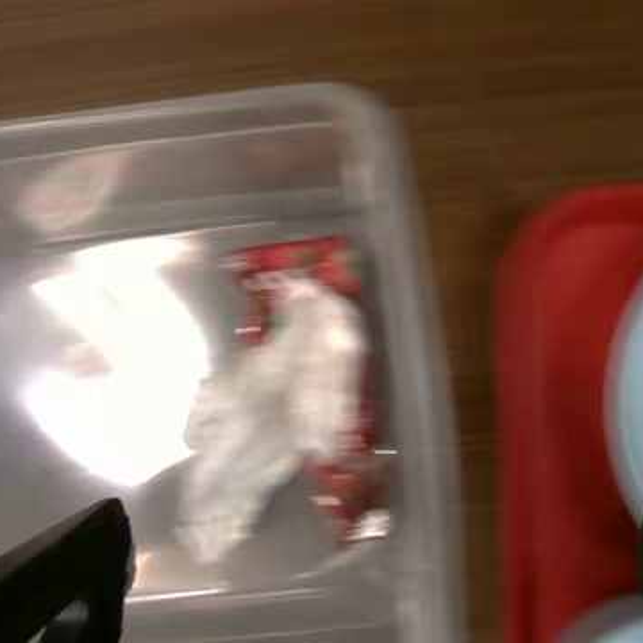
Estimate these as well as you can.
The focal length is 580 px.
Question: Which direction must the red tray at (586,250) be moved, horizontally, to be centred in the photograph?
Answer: left

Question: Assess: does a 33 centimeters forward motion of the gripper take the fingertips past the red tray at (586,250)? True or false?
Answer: true

